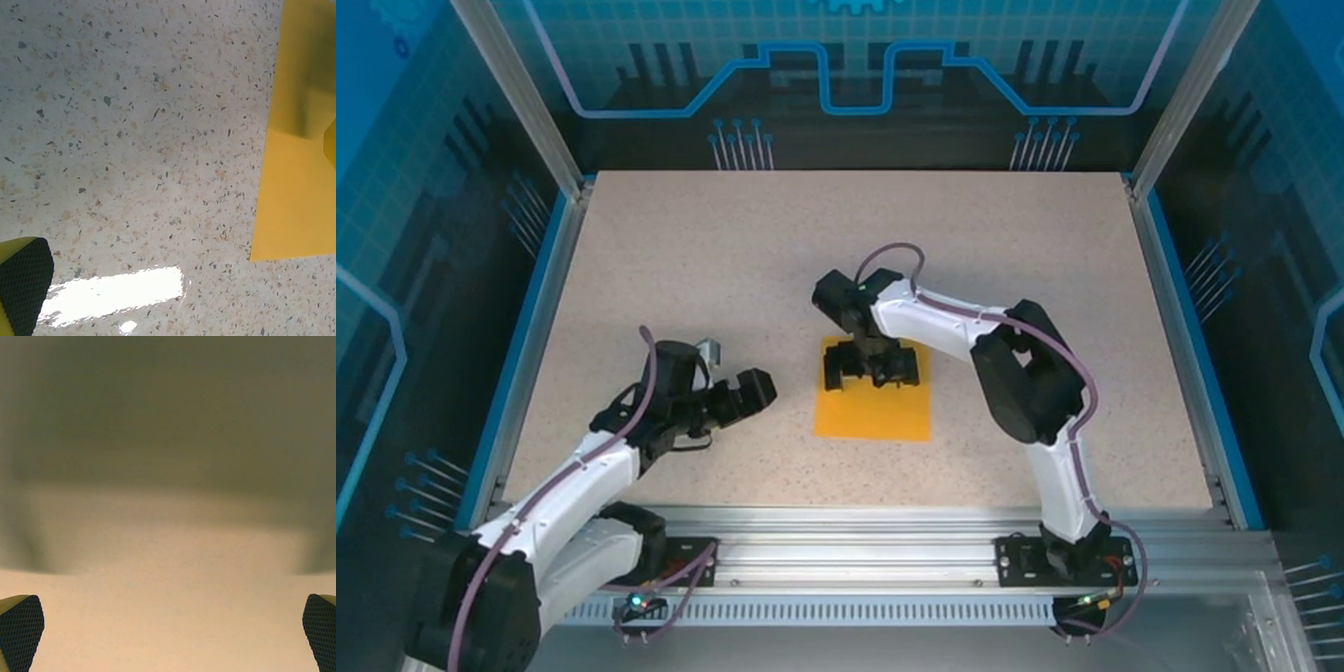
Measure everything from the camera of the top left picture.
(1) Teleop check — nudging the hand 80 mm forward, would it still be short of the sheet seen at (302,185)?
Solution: Yes
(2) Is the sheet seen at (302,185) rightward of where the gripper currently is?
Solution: Yes
